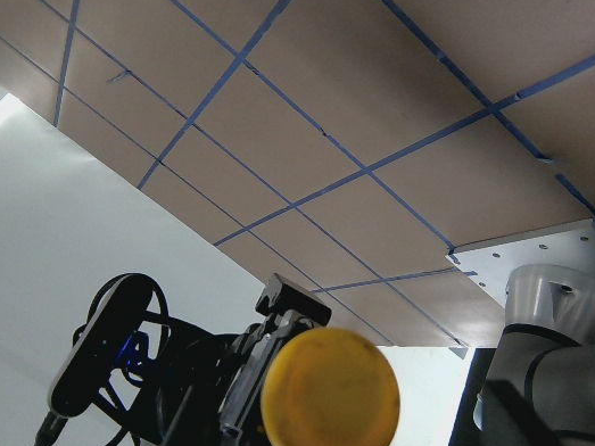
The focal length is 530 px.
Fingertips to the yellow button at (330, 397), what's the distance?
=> About 4 cm.
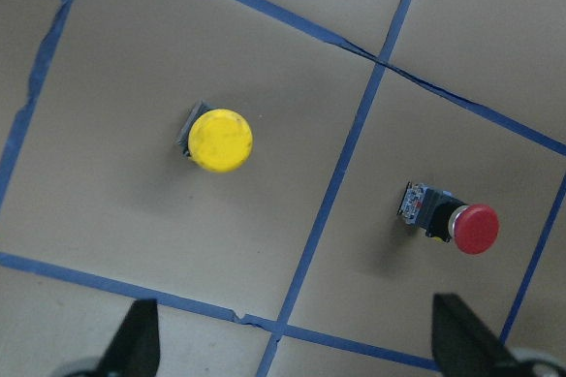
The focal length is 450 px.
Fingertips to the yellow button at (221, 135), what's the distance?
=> About 13 cm.
